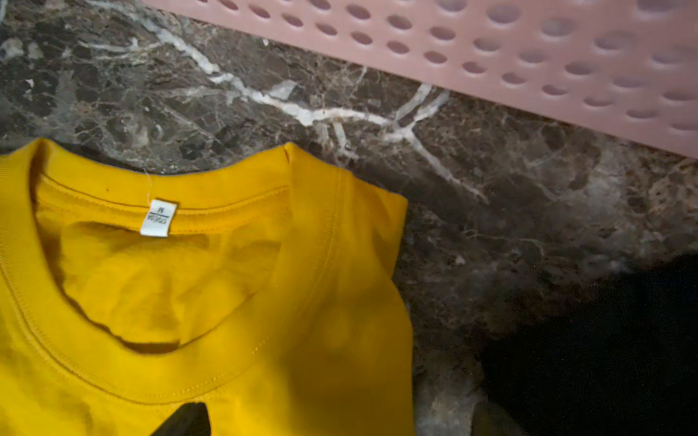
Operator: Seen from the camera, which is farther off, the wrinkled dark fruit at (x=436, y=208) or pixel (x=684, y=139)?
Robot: No wrinkled dark fruit visible.
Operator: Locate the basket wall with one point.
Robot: (x=479, y=19)
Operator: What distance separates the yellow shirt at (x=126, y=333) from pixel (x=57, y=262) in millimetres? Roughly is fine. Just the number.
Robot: 48
